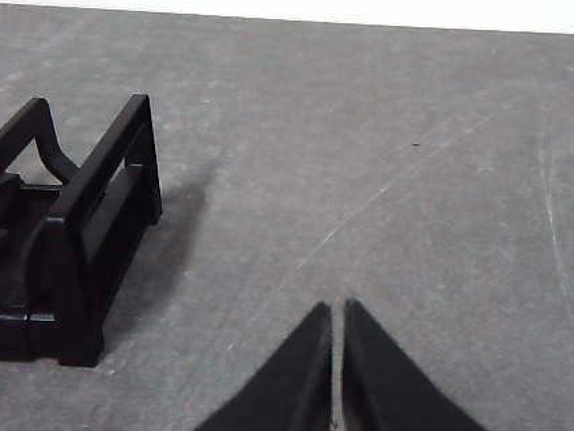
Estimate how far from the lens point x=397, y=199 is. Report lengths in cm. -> 39.7 centimeters.
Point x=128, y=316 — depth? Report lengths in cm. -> 31.1 centimeters.
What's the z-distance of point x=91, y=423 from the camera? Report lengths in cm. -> 26.1 centimeters.
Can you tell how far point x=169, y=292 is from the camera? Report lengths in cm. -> 32.4 centimeters.
